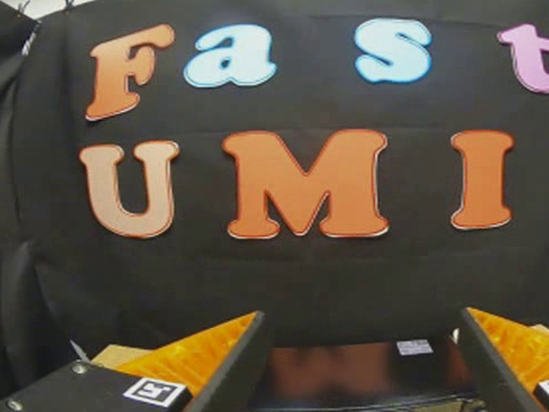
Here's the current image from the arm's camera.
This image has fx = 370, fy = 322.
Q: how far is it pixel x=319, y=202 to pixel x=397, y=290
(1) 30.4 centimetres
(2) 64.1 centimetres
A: 1
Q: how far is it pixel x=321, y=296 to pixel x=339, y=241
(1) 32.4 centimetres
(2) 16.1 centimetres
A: 2
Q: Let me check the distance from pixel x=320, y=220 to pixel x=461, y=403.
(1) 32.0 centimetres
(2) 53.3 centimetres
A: 2
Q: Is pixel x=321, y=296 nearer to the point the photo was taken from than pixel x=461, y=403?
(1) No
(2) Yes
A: 1
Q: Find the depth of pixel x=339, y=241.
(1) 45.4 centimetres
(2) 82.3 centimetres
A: 2
